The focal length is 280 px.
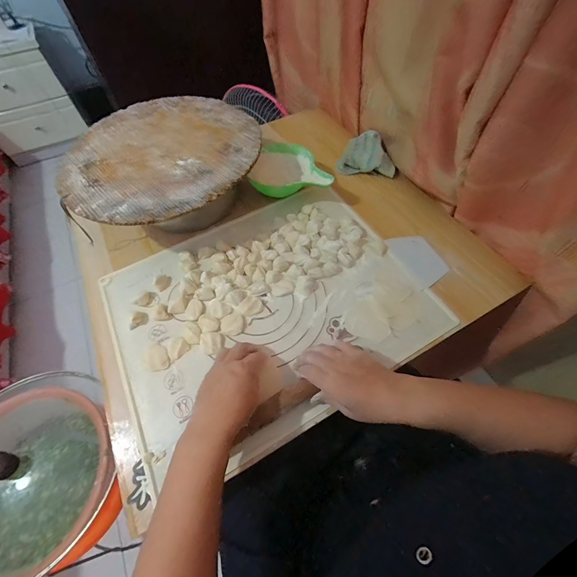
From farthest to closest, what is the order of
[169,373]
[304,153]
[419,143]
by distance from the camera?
[304,153]
[419,143]
[169,373]

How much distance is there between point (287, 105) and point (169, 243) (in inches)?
25.85

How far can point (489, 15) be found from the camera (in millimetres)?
324

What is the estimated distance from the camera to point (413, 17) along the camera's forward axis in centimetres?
43.3

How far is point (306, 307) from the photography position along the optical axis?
47.2 cm

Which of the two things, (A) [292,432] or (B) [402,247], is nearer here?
(A) [292,432]

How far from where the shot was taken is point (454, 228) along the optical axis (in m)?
0.550

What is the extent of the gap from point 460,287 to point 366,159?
0.348m

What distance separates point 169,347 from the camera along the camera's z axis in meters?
0.443

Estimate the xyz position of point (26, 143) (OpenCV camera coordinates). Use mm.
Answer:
(-1383, -763, 1463)

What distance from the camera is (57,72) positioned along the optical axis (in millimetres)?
1380

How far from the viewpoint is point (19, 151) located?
149.6 cm

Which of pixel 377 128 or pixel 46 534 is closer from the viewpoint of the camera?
pixel 46 534

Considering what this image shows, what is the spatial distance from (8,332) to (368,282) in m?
1.266

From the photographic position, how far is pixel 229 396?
31.9 cm

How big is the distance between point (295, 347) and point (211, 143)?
39.7 centimetres

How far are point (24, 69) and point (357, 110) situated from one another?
5.501 ft

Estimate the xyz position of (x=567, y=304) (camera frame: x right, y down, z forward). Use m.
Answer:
(0.412, 0.023, 0.409)

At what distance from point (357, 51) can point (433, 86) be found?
0.733 ft

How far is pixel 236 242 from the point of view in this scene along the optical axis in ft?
1.873

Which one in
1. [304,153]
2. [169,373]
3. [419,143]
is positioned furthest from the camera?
[304,153]

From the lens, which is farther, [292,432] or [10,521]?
[10,521]

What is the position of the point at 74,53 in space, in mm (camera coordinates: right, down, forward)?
(-1103, -1212, 1428)
